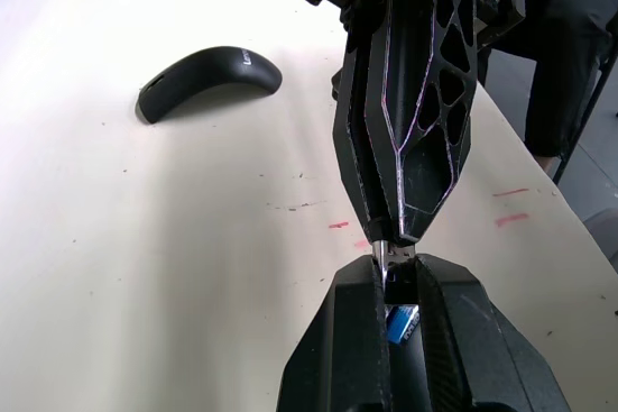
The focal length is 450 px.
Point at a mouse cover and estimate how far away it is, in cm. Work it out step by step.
Pixel: (210, 72)
Endpoints: (138, 96), (272, 63)
Apparent size = √((272 − 138)² + (96 − 63)²) = 138 px
Real size ≈ 10.9 cm
Depth = focal length × real size / apparent size = 450 × 10.9 / 138 = 35.5 cm
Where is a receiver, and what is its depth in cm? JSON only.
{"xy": [380, 256], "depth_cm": 9.5}
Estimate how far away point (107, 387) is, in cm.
20.4
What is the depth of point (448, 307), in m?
0.073
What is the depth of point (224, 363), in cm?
20.8
